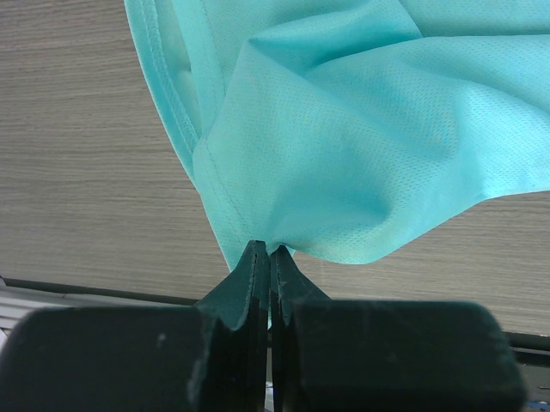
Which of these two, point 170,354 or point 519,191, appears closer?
point 170,354

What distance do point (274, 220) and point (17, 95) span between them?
0.669 ft

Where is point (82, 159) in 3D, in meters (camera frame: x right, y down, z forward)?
(-0.143, -0.036, 0.249)

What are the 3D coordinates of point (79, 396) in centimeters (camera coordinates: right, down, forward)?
(-1.7, 1.6, 2.9)

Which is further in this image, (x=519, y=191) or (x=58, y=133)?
(x=58, y=133)

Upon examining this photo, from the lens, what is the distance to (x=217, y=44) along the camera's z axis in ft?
0.606

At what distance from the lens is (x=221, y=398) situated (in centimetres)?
4.2

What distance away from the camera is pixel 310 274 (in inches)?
10.79

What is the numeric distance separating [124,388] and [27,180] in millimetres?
313

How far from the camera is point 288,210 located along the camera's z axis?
0.158 meters

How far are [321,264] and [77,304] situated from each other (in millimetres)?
296

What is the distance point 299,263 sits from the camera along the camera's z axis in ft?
0.885

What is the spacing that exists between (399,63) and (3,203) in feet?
1.114

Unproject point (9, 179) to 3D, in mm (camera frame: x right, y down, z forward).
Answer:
(-223, -24, 279)

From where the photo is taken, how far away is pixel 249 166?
0.567 feet

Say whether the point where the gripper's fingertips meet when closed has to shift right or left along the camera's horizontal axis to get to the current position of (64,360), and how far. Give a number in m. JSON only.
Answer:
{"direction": "left", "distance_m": 0.016}

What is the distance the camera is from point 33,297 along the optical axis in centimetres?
40.0

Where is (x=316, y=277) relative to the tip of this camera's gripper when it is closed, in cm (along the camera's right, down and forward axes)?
(3.7, 3.9, 12.6)

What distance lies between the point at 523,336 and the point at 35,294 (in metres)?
0.506

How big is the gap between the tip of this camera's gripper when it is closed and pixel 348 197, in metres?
0.042

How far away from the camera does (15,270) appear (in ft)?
1.184

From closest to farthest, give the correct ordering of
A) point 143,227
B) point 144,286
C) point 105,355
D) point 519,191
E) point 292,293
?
1. point 105,355
2. point 292,293
3. point 519,191
4. point 143,227
5. point 144,286

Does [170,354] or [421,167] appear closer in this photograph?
[170,354]

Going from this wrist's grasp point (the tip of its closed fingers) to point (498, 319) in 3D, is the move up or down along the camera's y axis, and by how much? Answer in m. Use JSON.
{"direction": "down", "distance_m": 0.070}

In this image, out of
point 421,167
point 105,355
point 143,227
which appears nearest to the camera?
point 105,355

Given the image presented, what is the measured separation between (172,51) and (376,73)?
113mm

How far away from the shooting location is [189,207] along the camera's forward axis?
0.841ft
